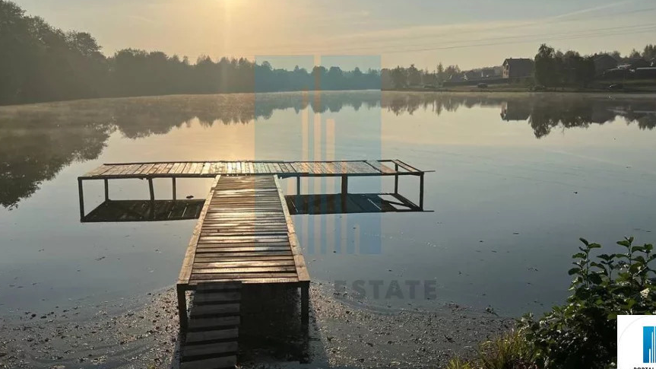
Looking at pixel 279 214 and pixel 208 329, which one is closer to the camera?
pixel 208 329

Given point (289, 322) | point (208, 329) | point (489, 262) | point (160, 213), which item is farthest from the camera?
point (160, 213)

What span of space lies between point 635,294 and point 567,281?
21.6ft

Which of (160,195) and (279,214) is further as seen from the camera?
(160,195)

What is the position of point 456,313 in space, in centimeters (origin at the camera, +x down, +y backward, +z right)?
(243, -992, 242)

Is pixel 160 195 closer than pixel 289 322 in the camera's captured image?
No

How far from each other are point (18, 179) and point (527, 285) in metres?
22.1

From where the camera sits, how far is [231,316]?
8124mm

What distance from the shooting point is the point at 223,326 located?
7.91 meters

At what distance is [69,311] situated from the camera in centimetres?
968

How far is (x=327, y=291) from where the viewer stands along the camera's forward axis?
10.8 meters

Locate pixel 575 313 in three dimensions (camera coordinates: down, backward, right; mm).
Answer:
(1386, -5707, 2663)

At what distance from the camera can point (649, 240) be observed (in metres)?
14.0

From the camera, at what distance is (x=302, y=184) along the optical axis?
2394cm

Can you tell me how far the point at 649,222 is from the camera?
15738 millimetres

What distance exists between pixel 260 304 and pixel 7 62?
82.8 m

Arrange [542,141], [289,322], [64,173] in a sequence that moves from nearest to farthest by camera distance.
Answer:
1. [289,322]
2. [64,173]
3. [542,141]

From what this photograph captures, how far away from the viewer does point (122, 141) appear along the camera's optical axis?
1582 inches

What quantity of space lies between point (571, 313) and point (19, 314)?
925 cm

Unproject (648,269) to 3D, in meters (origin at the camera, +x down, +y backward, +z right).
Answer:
(0.87, -5.44, 3.27)

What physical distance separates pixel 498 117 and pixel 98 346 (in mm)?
57893

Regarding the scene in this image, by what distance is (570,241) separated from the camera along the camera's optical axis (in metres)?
14.2

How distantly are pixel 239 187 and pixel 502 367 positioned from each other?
11747 millimetres
